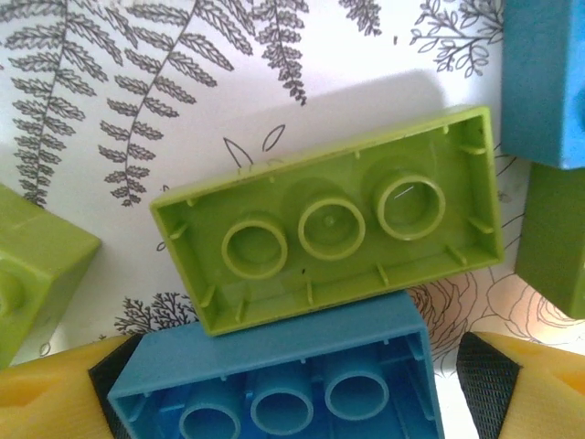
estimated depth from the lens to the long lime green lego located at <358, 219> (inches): 2.7
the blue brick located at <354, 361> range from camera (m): 0.073
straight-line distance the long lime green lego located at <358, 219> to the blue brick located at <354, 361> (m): 0.030
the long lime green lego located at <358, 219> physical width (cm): 3.2
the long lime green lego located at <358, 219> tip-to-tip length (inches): 2.5
